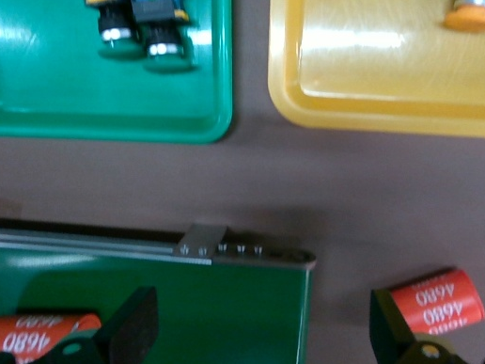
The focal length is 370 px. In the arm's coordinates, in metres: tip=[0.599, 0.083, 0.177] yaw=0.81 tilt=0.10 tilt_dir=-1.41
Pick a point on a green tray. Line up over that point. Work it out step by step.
Green tray: at (54, 88)
Going straight down, the gripper lands at: (288, 192)
Gap right in the image ≈ -0.214 m
Gap up in the image ≈ 0.099 m
Image right, in the arm's axes = (cos(yaw), sin(yaw)) = (cos(0.81), sin(0.81)) = (0.689, 0.724)
Image up, in the arm's axes = (-sin(yaw), cos(yaw)) = (-0.724, 0.689)
Move = gap right × image right + gap up × image up = -0.214 × (0.689, 0.724) + 0.099 × (-0.724, 0.689) = (-0.219, -0.087) m
Goal = tip + move = (0.599, 0.083) + (-0.219, -0.087) = (0.380, -0.004) m
Distance to move = √((-0.219)² + (-0.087)²) = 0.236 m
Lined up before the move (within 0.02 m)? 0.236 ≥ 0.02, so no
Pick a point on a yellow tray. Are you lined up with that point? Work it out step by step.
Yellow tray: at (365, 58)
Going straight down, the gripper lands at: (288, 192)
Gap right in the image ≈ 0.067 m
Gap up in the image ≈ 0.120 m
Image right, in the arm's axes = (cos(yaw), sin(yaw)) = (cos(0.81), sin(0.81)) = (0.689, 0.724)
Image up, in the arm's axes = (-sin(yaw), cos(yaw)) = (-0.724, 0.689)
Move = gap right × image right + gap up × image up = 0.067 × (0.689, 0.724) + 0.120 × (-0.724, 0.689) = (-0.041, 0.131) m
Goal = tip + move = (0.599, 0.083) + (-0.041, 0.131) = (0.558, 0.214) m
Distance to move = √((-0.041)² + 0.131²) = 0.137 m
Lined up (within 0.02 m)? 0.137 ≥ 0.02, so no
